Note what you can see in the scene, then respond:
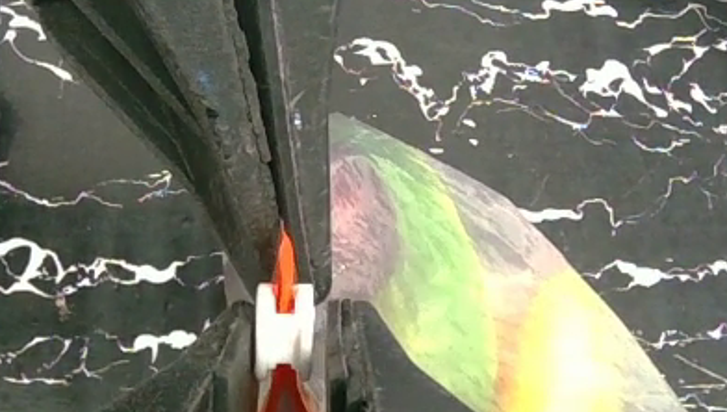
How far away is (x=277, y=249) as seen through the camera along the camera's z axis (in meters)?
0.140

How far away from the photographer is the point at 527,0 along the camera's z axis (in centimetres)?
50.6

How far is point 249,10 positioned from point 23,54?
0.324 meters

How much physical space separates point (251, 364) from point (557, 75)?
0.408 meters

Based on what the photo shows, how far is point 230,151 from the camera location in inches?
5.12

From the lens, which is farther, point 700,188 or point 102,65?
point 700,188

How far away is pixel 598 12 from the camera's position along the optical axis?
51.9cm

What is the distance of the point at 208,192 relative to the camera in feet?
0.482

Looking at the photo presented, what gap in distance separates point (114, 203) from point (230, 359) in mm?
300

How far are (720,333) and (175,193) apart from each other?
1.009 ft

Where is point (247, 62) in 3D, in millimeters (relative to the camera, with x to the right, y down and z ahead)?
(-19, -23, 129)

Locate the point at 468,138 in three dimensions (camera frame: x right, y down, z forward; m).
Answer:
(0.058, -0.038, 0.457)

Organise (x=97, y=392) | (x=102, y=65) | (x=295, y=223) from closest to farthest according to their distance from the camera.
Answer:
(x=295, y=223) < (x=102, y=65) < (x=97, y=392)

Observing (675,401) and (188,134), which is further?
(675,401)

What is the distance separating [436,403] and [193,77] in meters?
0.062

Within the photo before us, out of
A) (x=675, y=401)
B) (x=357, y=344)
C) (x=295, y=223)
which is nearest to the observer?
(x=357, y=344)

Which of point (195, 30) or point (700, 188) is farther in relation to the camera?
point (700, 188)

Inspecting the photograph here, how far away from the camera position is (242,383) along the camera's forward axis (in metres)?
0.109

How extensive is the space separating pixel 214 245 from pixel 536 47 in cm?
23.6

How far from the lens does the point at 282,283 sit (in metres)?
0.136

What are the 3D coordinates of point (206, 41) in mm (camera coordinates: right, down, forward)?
(-24, -25, 121)

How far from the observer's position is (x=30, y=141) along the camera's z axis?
0.388 m

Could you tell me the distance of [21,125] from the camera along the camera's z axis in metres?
0.390
